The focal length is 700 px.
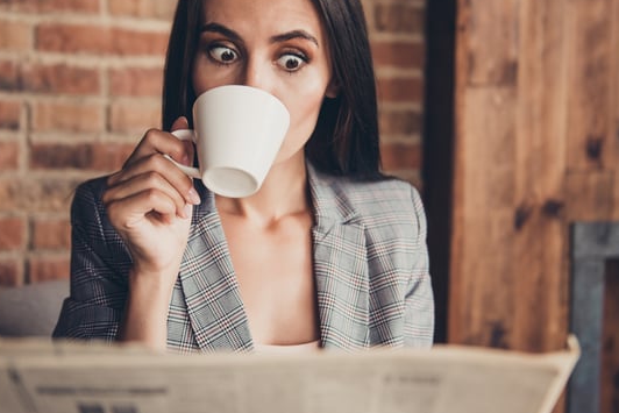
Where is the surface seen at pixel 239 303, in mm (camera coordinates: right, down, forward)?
(-102, 139, 1005)

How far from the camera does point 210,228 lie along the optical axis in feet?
3.51

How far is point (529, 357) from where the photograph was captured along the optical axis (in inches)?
19.0

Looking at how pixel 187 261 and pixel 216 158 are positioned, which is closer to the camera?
pixel 216 158

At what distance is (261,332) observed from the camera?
1096mm

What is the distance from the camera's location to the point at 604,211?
176 centimetres

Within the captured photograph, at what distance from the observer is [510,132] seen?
1677 millimetres

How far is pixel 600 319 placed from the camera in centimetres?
180

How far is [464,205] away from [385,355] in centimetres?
125

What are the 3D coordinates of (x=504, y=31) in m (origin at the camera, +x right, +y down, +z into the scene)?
(0.46, -0.41, 1.64)

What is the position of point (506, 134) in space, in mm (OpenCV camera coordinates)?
(469, -172, 1677)

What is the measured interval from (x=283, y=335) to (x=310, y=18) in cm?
49

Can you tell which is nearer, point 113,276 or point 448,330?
point 113,276

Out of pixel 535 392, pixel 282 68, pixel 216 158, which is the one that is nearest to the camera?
pixel 535 392

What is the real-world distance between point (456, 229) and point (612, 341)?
0.66 m

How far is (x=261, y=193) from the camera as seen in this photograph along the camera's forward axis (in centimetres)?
120

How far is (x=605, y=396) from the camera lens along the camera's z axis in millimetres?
2006

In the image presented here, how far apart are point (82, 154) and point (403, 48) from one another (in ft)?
2.72

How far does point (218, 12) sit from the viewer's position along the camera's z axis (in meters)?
0.99

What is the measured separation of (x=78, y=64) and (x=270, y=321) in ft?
2.57

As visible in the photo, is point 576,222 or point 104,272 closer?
point 104,272

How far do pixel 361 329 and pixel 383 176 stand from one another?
0.34m

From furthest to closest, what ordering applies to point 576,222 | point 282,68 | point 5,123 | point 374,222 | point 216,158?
point 576,222
point 5,123
point 374,222
point 282,68
point 216,158
